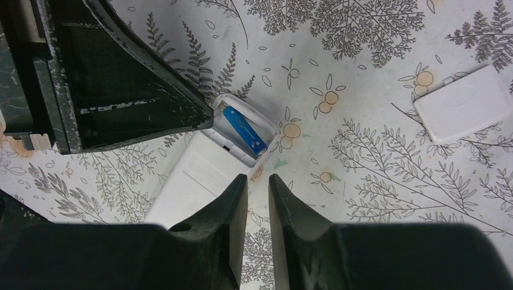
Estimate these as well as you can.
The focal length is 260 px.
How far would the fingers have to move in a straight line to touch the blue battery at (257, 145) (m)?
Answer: 0.036 metres
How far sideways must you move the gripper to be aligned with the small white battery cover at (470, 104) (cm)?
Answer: right 13.5 centimetres
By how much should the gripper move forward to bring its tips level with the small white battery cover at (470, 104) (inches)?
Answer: 1.8 inches
